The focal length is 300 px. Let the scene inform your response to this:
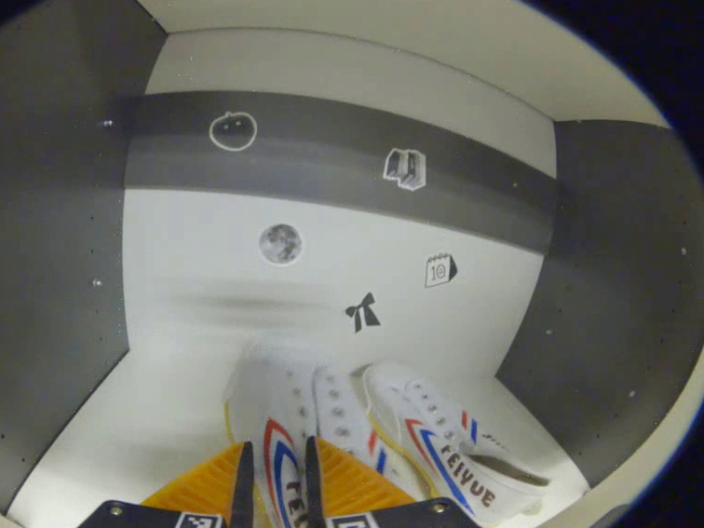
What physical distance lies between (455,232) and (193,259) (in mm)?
291

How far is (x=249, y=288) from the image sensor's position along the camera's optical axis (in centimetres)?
29.3

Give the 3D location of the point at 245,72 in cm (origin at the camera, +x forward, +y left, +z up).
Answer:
(22.6, 8.6, 22.4)

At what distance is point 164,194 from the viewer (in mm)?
242

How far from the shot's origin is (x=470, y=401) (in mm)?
335

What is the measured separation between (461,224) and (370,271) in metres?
0.127

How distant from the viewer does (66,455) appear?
0.330ft

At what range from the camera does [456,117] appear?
29.3 centimetres

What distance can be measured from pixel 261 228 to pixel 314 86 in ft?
0.585

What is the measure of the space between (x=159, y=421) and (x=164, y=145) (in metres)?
0.305

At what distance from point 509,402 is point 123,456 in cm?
46.5

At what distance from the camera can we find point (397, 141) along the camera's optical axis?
0.286m

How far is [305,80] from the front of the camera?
0.245 m

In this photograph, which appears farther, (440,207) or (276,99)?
(440,207)

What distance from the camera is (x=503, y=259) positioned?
0.362 metres

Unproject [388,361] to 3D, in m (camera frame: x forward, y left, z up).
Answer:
(0.364, -0.052, -0.140)

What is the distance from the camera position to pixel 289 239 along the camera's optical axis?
289mm

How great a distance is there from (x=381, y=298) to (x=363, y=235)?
85 mm

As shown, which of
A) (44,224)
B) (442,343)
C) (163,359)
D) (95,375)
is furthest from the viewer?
(442,343)

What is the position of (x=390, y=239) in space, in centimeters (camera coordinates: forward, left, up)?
(31.6, -4.2, 2.9)

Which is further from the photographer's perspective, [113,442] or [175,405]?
[175,405]

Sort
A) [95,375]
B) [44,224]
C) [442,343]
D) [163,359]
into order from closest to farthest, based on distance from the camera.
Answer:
[44,224] → [95,375] → [163,359] → [442,343]

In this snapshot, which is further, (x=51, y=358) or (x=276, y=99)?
(x=276, y=99)
